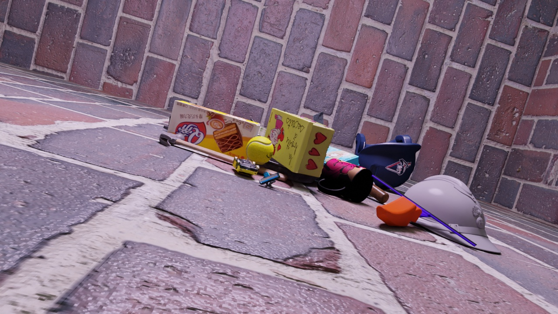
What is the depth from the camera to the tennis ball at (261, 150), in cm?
93.0
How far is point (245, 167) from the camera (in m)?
0.833
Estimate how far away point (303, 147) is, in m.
0.929
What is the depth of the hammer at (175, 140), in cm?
95.8
